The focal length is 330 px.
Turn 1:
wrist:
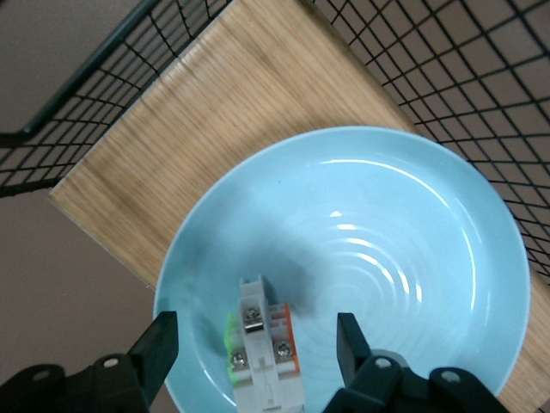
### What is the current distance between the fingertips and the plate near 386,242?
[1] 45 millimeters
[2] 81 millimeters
2

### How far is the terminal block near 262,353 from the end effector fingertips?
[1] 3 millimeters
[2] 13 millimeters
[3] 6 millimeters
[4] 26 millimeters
4

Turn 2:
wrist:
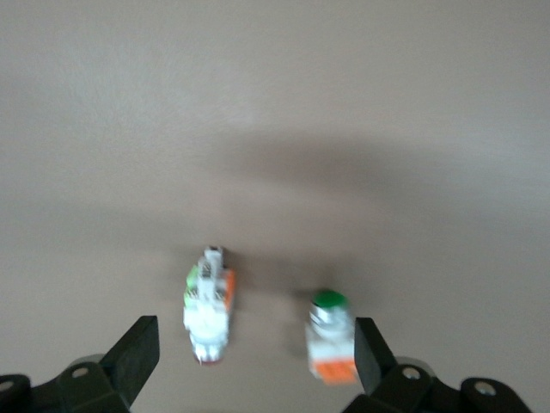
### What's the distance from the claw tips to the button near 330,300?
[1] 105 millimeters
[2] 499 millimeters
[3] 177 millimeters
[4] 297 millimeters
1

